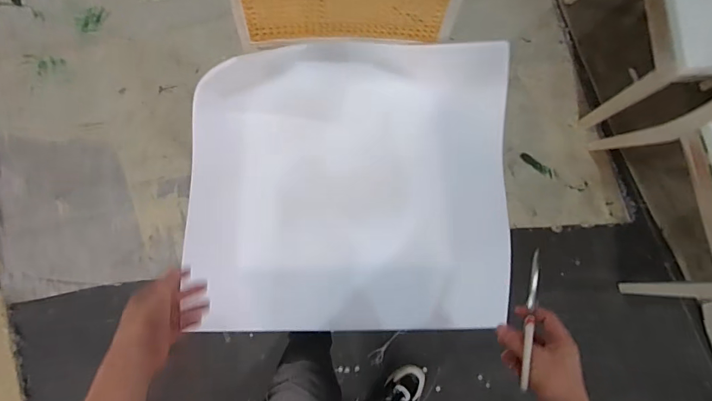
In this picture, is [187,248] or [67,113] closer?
[187,248]

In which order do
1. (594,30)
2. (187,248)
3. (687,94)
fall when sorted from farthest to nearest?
(594,30) > (687,94) > (187,248)

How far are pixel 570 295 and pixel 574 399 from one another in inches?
41.47

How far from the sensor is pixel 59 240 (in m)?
1.339

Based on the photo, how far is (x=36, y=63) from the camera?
4.634ft

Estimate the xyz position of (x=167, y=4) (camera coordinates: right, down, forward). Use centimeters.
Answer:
(-67.7, -70.3, 146.4)

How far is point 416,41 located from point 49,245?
4.287ft

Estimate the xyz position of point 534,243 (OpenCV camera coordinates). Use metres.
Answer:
(0.608, 0.145, 1.410)

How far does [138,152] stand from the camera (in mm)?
1394

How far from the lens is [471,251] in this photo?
0.930m

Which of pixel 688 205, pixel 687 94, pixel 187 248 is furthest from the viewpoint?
pixel 687 94

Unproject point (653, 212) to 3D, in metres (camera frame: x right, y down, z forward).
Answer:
(1.018, 0.040, 1.423)

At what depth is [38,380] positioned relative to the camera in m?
1.271

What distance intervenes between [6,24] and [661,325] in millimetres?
2478

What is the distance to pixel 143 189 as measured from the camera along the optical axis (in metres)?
1.381

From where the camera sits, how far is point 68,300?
4.333 feet

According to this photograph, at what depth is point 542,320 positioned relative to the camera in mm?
593

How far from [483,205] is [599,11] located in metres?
1.216

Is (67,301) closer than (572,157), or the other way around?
(67,301)

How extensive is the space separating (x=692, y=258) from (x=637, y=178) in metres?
0.306

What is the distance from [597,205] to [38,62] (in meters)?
1.995

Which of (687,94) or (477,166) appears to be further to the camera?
(687,94)

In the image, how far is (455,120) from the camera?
92.5 centimetres
